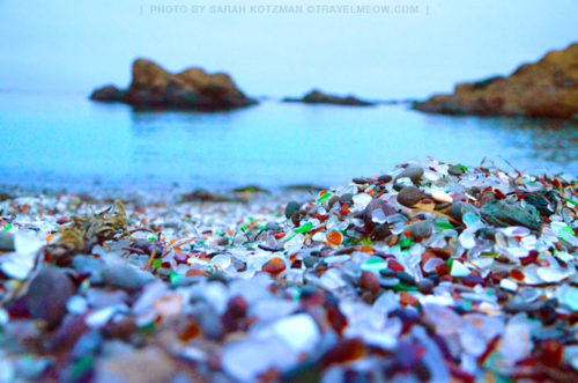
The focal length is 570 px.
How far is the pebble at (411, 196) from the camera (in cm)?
49.6
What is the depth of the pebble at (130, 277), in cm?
32.0
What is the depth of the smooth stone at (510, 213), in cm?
46.1
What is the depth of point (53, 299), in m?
0.301
